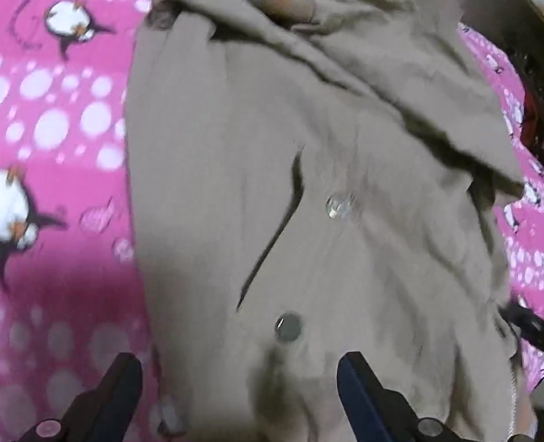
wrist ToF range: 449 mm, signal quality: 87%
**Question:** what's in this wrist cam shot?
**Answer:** A beige garment with round metal snaps lies on a bright pink patterned fabric, with dark gripper fingertips poking in at the bottom.

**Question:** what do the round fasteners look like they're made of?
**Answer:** Shiny metal

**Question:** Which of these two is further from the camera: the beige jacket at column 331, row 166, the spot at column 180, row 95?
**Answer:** It would be the beige jacket at column 331, row 166.

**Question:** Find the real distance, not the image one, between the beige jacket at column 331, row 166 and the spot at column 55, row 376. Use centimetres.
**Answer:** Around 18.8 cm, point to point.

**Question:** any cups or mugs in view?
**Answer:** No, there aren't any cups or mugs in view.

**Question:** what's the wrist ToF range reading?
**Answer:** The wrist ToF reads 449 mm.

